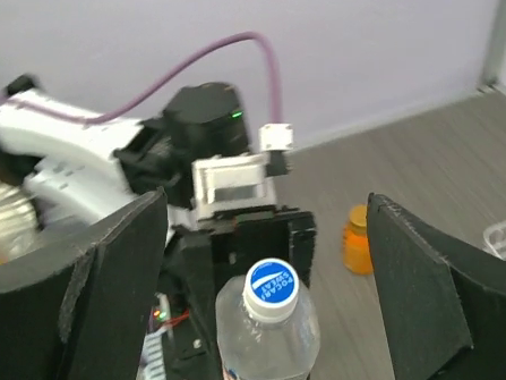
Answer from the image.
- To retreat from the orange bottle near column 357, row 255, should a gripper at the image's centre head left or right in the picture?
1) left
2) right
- 1)
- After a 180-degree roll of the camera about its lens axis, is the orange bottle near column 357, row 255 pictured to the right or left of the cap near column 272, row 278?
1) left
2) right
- 1)
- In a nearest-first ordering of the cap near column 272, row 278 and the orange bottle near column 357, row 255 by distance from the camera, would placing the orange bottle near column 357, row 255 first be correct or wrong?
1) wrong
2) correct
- 1)
